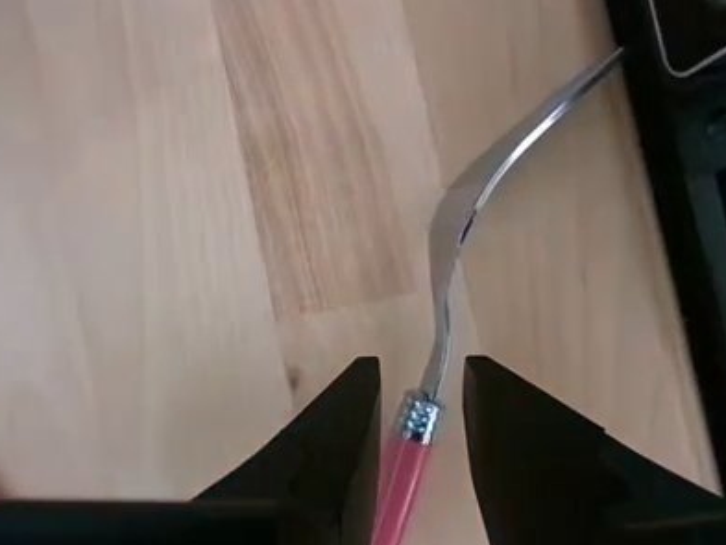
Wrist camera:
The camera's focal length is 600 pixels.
(1) How far is pixel [523, 133] from pixel [544, 379]? Use centimeters. Answer in a sentence.
Solution: The direct distance between pixel [523, 133] and pixel [544, 379] works out to 6.0 centimeters.
(2) how far away is pixel [494, 436] from the camera in this shot
Use centimeters. Answer in a sentence.
Solution: The distance between the camera and pixel [494, 436] comes out to 8.6 centimeters.
(3) Q: distance between pixel [289, 394] and pixel [202, 355]? Use centimeters. Answer in a sentence.
Solution: The segment joining pixel [289, 394] and pixel [202, 355] has a length of 2.3 centimeters.
(4) What is the distance between the camera and pixel [50, 205]? Use centimeters. Answer in a sentence.
Solution: The camera is separated from pixel [50, 205] by 14.7 centimeters.
(5) How much distance separates the camera from pixel [202, 355]? Use centimeters. Answer in a sentence.
Solution: The estimated depth of pixel [202, 355] from the camera is 14.5 centimeters.
(6) In this picture, how far from the camera is pixel [523, 133]? Use centimeters. Answer in a sentence.
Solution: The distance from the camera to pixel [523, 133] is 14.6 centimeters.
(7) Please report the distance between the lens and pixel [289, 394]. Use centimeters. Answer in a sentence.
Solution: In camera coordinates, pixel [289, 394] has a depth of 14.4 centimeters.
(8) Depth to pixel [154, 98], please. Use centimeters. Answer in a sentence.
Solution: The photo places pixel [154, 98] at a depth of 14.8 centimeters.
